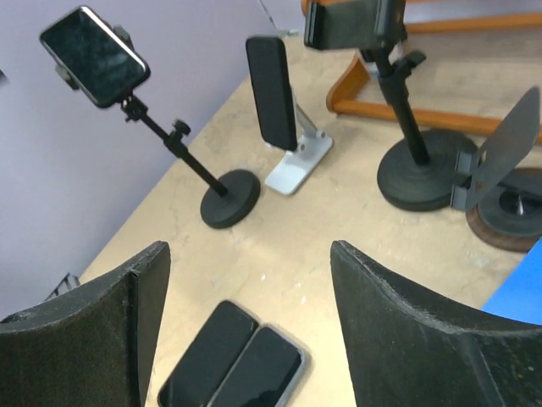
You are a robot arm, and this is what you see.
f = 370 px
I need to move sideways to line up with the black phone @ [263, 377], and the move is 1.2 cm right.
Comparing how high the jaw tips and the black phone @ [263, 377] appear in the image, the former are higher.
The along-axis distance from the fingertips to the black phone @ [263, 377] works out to 2.2 cm.
